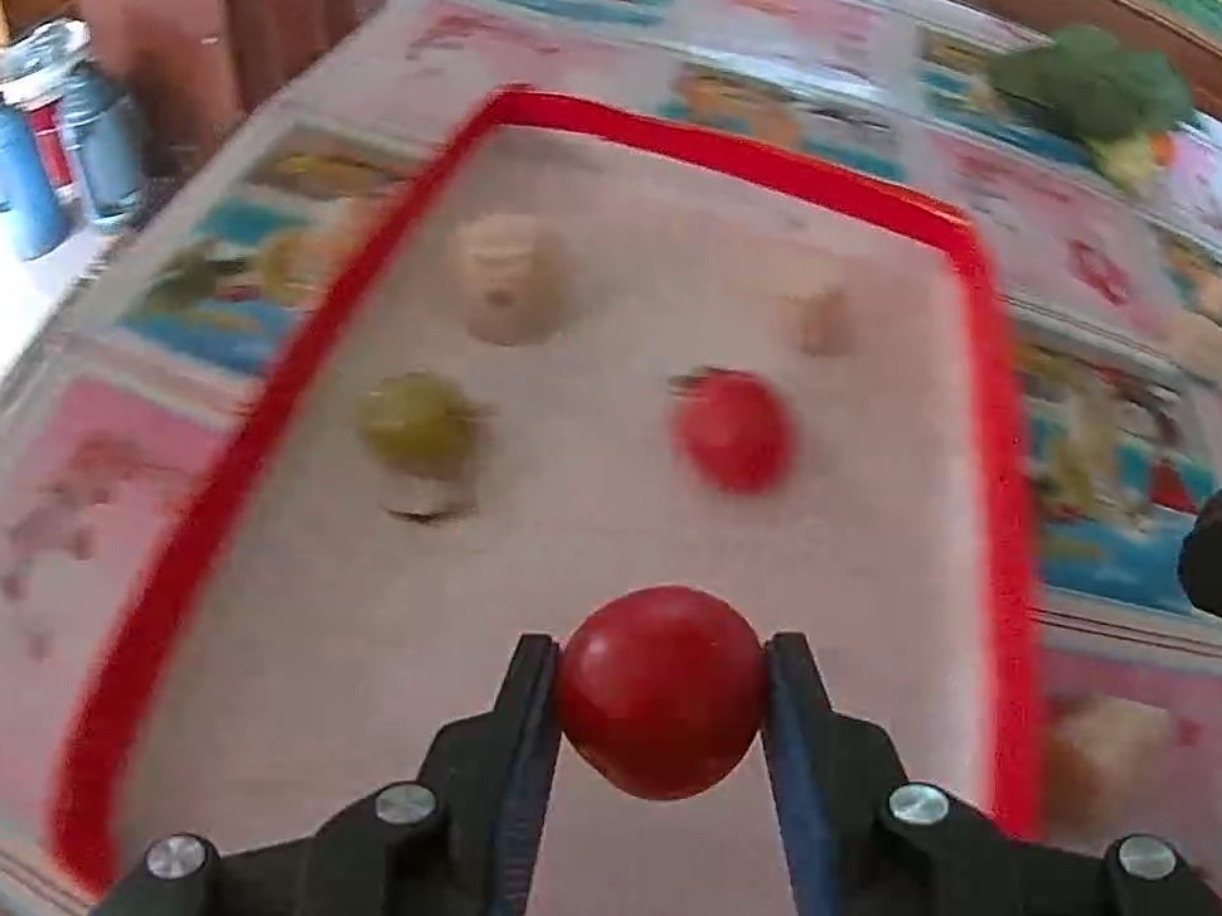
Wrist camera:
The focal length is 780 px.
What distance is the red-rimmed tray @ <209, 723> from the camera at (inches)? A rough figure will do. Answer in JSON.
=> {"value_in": 6}
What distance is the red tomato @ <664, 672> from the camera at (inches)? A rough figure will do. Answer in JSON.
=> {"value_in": 4}
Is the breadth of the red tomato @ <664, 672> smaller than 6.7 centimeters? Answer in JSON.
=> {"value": true}
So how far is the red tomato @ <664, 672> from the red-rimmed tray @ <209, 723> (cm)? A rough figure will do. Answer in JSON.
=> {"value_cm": 12}
